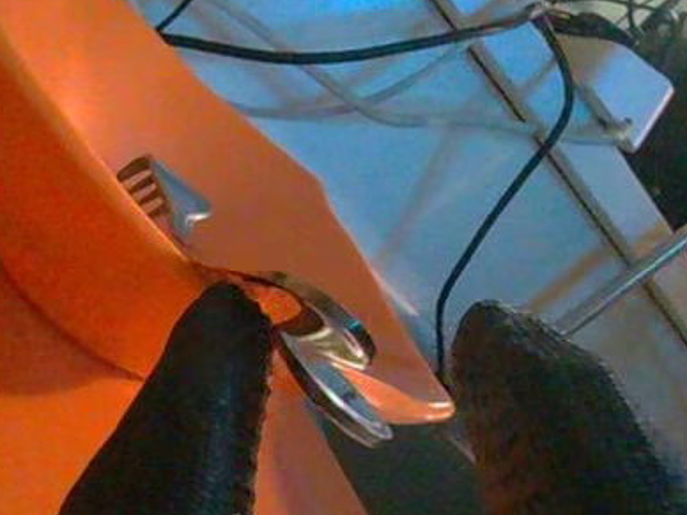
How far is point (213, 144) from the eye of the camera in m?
0.286

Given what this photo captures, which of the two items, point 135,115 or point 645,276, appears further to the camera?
point 645,276

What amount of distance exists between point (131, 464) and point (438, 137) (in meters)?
0.507

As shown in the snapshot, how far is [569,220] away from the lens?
60.1 cm

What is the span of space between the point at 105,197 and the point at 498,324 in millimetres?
66

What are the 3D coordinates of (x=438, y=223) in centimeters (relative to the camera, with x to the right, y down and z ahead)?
(7.5, -2.6, 58.1)

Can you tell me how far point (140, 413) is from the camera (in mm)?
70

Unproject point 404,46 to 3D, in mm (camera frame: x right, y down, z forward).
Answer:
(35, -122, 420)

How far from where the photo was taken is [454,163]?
22.17 inches

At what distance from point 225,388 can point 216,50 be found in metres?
0.365

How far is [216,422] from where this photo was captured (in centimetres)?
6.9

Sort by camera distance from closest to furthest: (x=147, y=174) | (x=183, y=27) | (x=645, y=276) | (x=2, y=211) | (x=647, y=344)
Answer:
(x=2, y=211) < (x=147, y=174) < (x=183, y=27) < (x=645, y=276) < (x=647, y=344)

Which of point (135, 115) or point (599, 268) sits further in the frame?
point (599, 268)

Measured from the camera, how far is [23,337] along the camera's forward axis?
0.158 meters

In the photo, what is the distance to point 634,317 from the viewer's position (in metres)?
0.657

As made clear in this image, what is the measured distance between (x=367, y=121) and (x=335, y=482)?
13.07 inches

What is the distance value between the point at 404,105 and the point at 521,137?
0.323 ft

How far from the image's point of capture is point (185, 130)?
27.8 cm

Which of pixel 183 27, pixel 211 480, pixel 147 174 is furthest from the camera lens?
pixel 183 27

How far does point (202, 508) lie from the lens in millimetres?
61

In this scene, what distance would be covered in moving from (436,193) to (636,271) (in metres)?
0.165

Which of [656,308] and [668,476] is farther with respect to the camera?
[656,308]

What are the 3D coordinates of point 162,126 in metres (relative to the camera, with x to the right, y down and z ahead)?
(-0.070, -0.050, 0.270)
